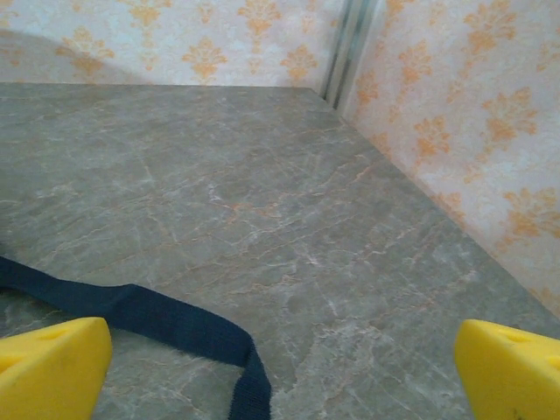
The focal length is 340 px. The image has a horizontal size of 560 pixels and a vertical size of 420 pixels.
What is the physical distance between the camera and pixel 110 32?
402 millimetres

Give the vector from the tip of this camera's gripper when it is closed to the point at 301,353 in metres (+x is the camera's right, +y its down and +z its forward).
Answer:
(0.010, 0.053, 0.112)

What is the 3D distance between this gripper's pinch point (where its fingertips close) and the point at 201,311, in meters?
0.116

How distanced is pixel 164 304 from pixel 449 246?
0.247m

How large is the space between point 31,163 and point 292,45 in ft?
1.206

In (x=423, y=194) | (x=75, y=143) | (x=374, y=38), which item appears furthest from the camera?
(x=374, y=38)

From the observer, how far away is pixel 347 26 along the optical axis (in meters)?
0.485

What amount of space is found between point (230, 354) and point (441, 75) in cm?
35.8

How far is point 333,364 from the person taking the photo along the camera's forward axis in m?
0.203

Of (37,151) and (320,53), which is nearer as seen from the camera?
(37,151)

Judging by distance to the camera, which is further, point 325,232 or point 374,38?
point 374,38

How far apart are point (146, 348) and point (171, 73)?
38.1 cm

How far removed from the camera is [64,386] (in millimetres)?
75

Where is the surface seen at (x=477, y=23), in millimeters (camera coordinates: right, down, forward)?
(190, -180, 332)

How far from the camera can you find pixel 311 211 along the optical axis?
1.017ft

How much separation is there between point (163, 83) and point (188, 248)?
303 millimetres

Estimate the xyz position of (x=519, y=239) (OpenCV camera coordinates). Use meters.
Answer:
(0.221, 0.030, 0.317)

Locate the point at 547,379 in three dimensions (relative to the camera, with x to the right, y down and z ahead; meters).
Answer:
(0.050, 0.032, 0.064)

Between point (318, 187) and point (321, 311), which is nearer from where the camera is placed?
point (321, 311)

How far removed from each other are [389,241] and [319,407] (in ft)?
0.513

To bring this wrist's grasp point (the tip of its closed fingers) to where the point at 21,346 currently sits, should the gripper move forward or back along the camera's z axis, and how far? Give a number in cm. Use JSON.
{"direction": "back", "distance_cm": 2.1}

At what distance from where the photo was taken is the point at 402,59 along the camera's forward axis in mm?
426

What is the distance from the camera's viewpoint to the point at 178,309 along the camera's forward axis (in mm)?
196

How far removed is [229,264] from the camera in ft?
0.808

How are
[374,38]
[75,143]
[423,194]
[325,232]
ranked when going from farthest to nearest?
[374,38] > [423,194] > [75,143] > [325,232]

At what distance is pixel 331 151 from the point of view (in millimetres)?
403

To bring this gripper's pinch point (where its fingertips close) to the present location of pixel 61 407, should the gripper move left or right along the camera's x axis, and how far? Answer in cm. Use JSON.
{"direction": "left", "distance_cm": 4.9}
